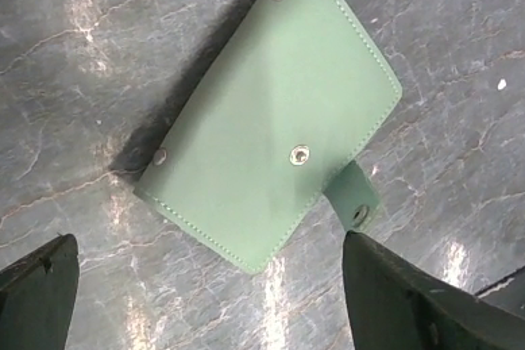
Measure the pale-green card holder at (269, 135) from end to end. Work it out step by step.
Real size: about 10.4 cm
Opposite edges: (216, 251), (366, 32)
Apparent size = sqrt((366 - 216)^2 + (251 - 32)^2) = 265 px
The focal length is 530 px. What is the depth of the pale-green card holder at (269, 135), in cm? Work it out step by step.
Depth = focal length * real size / apparent size = 530 * 10.4 / 265 = 20.8 cm
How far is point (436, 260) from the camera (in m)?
0.322
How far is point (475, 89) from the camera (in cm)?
28.2
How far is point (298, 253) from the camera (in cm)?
25.6
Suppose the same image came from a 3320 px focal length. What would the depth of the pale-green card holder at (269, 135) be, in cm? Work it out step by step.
Depth = focal length * real size / apparent size = 3320 * 10.4 / 265 = 130.3 cm
